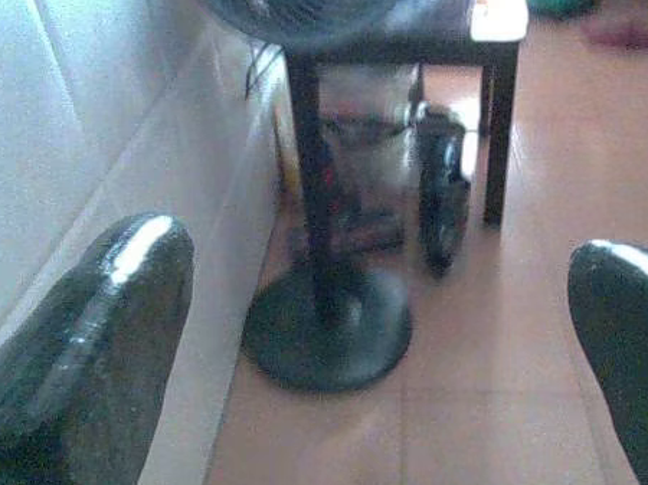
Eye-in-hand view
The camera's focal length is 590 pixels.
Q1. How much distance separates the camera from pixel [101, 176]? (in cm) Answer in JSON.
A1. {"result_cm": 53.1}

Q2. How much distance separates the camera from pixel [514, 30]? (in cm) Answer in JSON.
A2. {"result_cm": 90.2}

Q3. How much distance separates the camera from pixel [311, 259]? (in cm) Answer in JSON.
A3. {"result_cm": 91.1}

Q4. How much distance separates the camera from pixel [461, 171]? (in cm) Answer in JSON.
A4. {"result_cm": 100.9}

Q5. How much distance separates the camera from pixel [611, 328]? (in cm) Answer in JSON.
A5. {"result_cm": 8.8}

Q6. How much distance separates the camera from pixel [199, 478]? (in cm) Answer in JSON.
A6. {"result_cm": 82.6}

